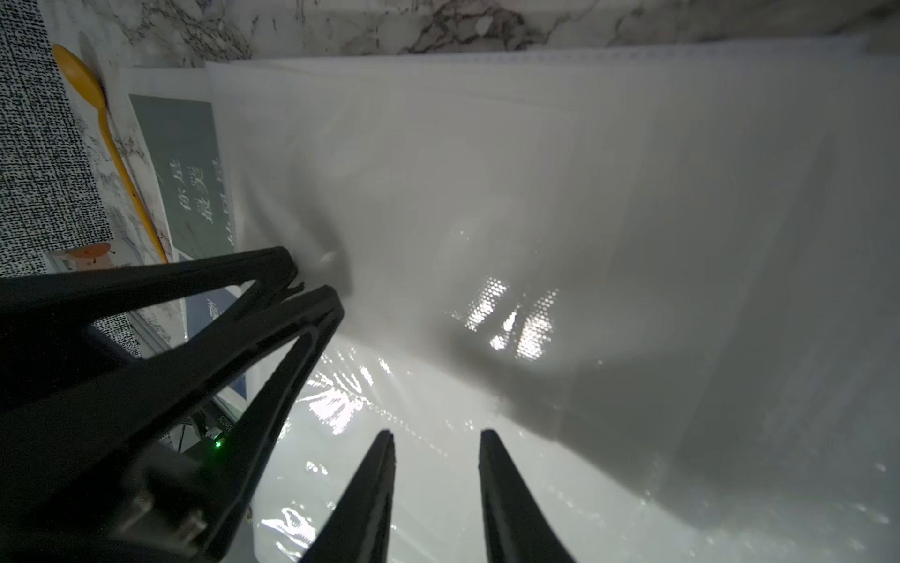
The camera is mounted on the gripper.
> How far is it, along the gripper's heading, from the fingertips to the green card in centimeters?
13.6cm
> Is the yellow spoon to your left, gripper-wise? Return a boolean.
True
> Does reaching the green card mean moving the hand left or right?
Left
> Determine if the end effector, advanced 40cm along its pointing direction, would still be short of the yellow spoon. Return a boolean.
False
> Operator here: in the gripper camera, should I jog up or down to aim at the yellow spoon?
Up
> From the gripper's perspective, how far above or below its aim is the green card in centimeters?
7.9cm up
